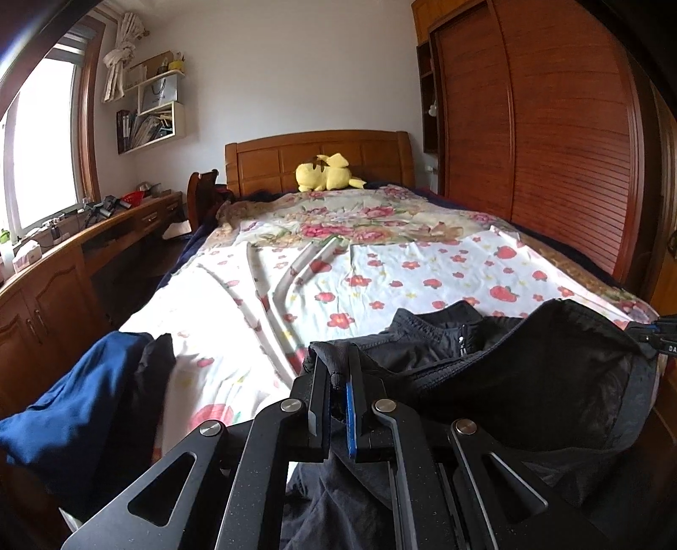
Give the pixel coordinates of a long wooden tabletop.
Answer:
(93, 230)

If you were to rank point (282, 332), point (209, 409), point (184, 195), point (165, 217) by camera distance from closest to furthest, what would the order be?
point (209, 409) < point (282, 332) < point (165, 217) < point (184, 195)

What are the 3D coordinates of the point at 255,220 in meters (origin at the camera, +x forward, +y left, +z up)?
(1.340, 0.439, 0.364)

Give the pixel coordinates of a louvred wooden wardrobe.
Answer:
(550, 127)

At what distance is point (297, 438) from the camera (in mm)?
65

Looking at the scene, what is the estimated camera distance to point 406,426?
0.064m

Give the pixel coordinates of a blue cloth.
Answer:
(72, 398)

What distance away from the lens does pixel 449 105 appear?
1307 mm

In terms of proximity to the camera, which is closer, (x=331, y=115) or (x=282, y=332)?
(x=282, y=332)

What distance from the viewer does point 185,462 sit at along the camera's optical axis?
48mm

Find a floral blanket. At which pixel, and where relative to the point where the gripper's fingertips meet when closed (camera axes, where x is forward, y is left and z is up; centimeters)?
[360,216], offset (115.3, -11.8, 39.5)

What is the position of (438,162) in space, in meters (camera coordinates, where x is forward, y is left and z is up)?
(1.596, -0.715, 0.881)

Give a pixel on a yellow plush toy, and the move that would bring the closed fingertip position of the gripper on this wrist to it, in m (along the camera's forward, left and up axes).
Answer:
(324, 172), offset (1.506, 0.083, 0.804)

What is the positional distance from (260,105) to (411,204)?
1356mm

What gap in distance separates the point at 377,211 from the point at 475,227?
1.937 ft

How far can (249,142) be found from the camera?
5.478 feet

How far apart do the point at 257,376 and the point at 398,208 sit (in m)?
1.246

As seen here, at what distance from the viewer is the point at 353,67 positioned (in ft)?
4.936

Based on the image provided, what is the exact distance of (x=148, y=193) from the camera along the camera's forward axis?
1.584 m

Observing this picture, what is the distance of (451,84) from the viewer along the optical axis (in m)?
1.194

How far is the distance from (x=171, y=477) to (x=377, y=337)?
0.376 metres

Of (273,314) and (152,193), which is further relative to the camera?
(152,193)
